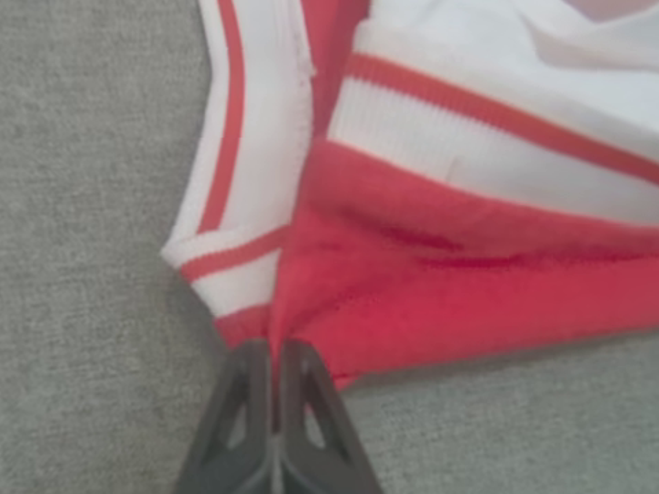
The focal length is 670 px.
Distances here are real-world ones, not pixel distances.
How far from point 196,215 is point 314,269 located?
0.031 m

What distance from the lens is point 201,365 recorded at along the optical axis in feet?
0.413

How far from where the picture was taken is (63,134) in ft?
0.443

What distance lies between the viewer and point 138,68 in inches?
5.77

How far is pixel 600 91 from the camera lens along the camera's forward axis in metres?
0.113

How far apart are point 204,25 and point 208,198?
4.6 cm

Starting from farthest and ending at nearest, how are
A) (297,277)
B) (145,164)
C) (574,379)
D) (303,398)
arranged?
(574,379) → (145,164) → (297,277) → (303,398)

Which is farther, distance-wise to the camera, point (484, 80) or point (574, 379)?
point (574, 379)

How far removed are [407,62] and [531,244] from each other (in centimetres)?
4.3

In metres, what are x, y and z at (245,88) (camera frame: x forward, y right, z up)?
(0.149, -0.018, 0.034)

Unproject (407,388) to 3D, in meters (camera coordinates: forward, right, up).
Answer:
(0.142, 0.017, -0.030)

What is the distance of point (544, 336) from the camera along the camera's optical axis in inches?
5.62

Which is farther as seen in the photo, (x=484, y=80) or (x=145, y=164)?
(x=145, y=164)

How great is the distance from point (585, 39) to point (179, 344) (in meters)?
0.090

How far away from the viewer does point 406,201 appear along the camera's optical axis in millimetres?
110

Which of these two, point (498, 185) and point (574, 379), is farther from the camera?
point (574, 379)

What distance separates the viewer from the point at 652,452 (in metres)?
0.159

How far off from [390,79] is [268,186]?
4.4 centimetres

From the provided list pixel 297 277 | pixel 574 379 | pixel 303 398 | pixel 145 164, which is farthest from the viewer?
pixel 574 379

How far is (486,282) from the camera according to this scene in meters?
0.134

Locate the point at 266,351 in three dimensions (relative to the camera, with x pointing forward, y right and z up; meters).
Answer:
(0.101, -0.010, -0.016)

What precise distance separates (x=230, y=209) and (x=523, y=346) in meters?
0.067

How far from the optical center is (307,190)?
11.0cm
